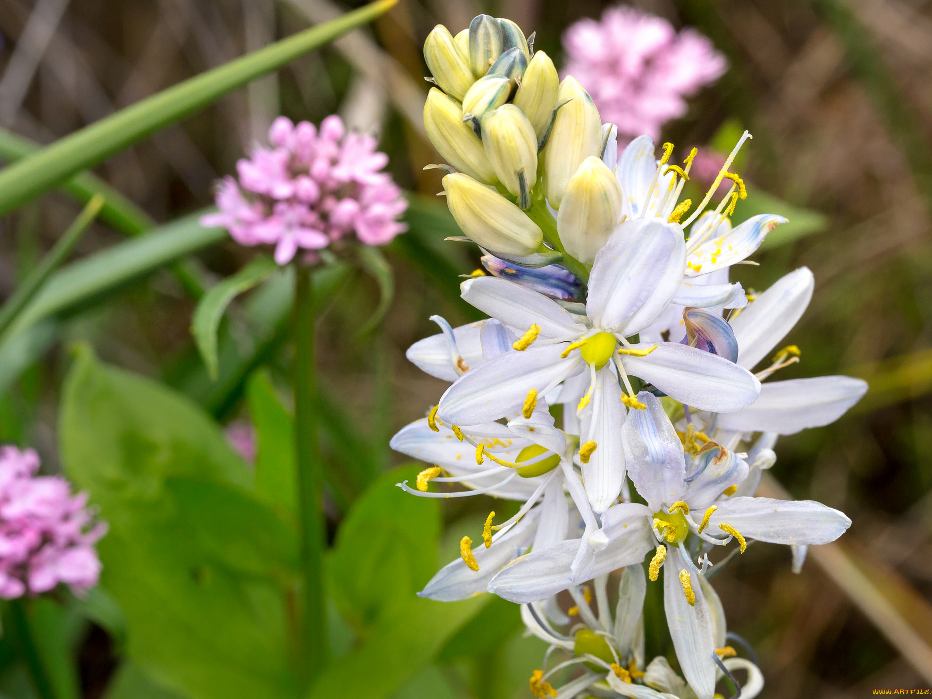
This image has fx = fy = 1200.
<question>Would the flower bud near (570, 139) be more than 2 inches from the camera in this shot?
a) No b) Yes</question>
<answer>b</answer>
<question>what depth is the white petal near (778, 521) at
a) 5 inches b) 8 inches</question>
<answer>a</answer>
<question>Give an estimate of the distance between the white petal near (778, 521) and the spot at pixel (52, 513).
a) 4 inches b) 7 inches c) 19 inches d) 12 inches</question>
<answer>a</answer>
